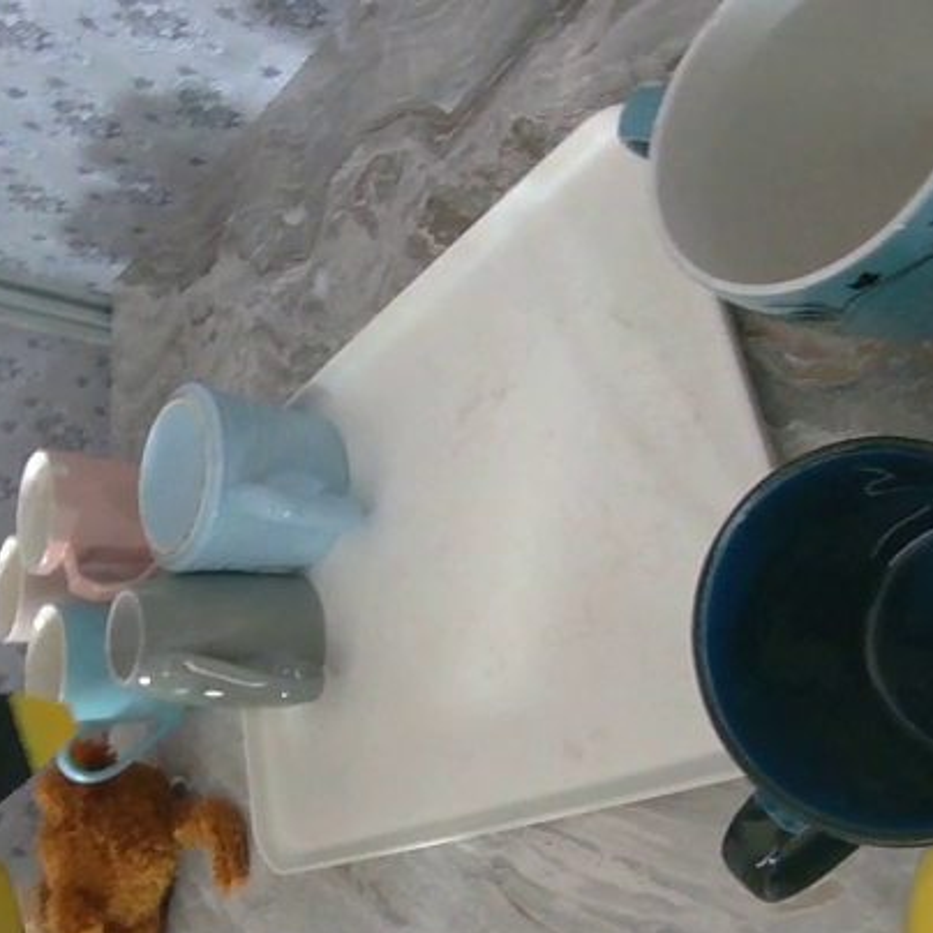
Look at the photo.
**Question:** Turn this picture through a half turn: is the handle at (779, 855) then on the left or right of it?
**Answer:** left

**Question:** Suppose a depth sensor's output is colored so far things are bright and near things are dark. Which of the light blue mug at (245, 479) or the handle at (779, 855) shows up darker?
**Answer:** the handle

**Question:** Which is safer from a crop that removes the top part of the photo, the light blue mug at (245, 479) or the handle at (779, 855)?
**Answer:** the handle

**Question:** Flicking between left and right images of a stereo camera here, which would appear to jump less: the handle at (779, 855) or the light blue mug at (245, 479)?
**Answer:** the light blue mug

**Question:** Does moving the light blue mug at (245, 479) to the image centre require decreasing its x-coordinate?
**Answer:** no

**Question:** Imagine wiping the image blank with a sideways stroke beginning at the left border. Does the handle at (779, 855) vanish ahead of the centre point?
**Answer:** no

